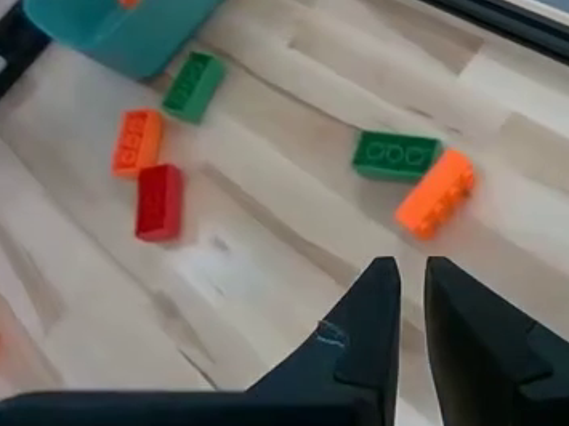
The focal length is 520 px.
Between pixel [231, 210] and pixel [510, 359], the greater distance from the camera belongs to pixel [231, 210].
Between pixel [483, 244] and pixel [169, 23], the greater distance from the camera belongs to pixel [169, 23].
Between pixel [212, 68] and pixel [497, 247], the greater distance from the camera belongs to pixel [212, 68].
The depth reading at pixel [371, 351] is 66 millimeters.
